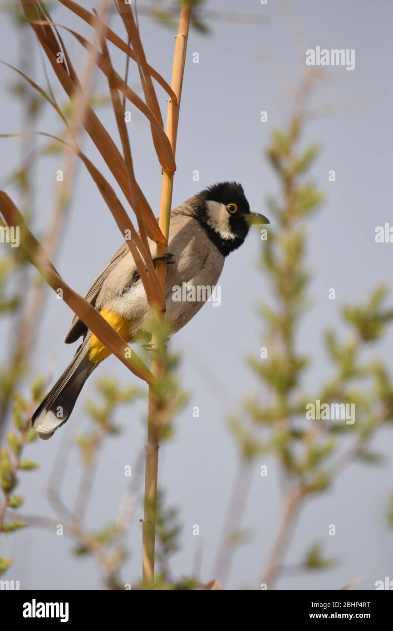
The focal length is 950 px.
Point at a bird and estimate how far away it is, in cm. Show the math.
Pixel: (128, 295)
Edge pixels: (31, 426), (243, 191)
Size in the image = sqrt((243 - 31)^2 + (426 - 191)^2) = 316 px
Real size: about 18.0 cm
Depth = focal length * real size / size in the image = 950 * 18.0 / 316 = 54.1 cm
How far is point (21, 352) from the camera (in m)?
0.295
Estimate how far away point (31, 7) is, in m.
0.295
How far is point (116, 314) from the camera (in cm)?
52.6
